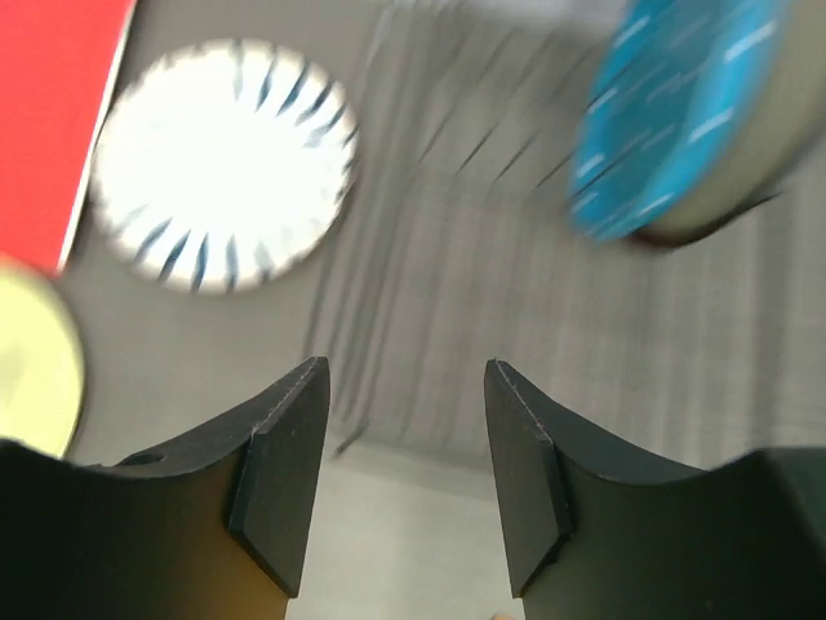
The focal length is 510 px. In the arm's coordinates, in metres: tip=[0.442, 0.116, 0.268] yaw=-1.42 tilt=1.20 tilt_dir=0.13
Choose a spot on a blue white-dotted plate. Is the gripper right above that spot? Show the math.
Blue white-dotted plate: at (225, 154)
Going straight down, the gripper lands at: (393, 434)
Error right in the picture ≈ -0.141 m
Error up in the picture ≈ 0.216 m
Picture right, in the arm's axes = (cos(yaw), sin(yaw)) = (cos(-1.42), sin(-1.42)) = (0.150, -0.989)
Picture up, in the arm's axes = (-sin(yaw), cos(yaw)) = (0.989, 0.150)
Move = error right × picture right + error up × picture up = -0.141 × (0.150, -0.989) + 0.216 × (0.989, 0.150) = (0.192, 0.172) m
Goal = tip + move = (0.442, 0.116) + (0.192, 0.172) = (0.634, 0.288) m
Distance to move = √(0.192² + 0.172²) = 0.258 m
Lined up (within 0.02 m)? 0.258 ≥ 0.02, so no
